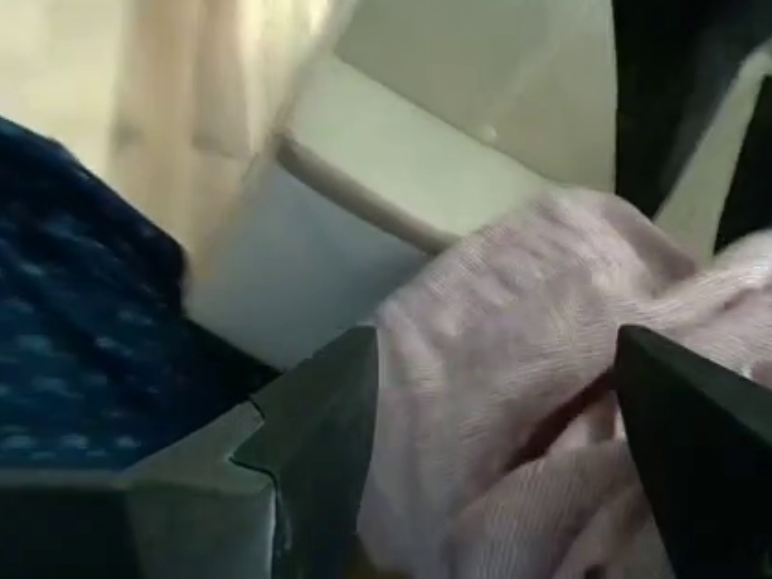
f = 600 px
Centering the claw on the dark blue dotted garment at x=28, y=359 means moving it 6 inches left and 2 inches down.
The dark blue dotted garment lies at roughly 8 inches from the camera.
